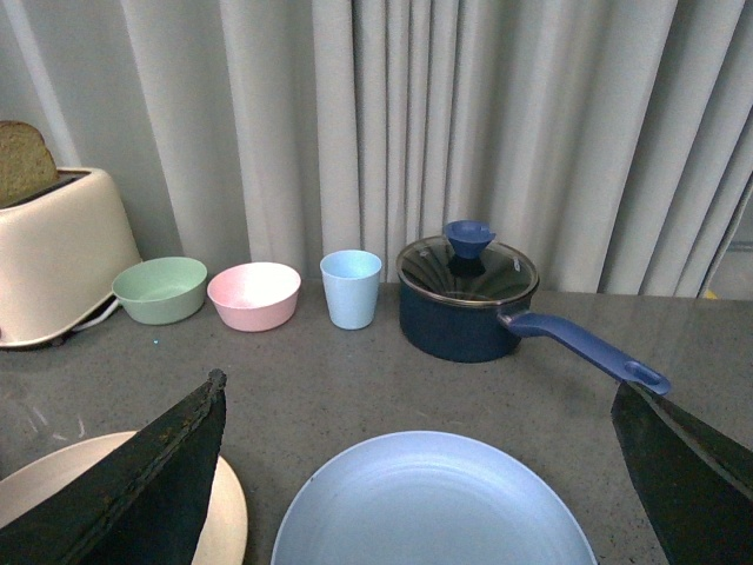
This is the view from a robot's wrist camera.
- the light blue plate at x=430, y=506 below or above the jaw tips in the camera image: Below.
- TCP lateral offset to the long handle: 17.8 centimetres right.
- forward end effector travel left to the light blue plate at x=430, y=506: 16.3 centimetres.
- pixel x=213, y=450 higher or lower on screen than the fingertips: Lower.
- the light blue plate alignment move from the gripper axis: 3.5 centimetres right, 27.3 centimetres down.
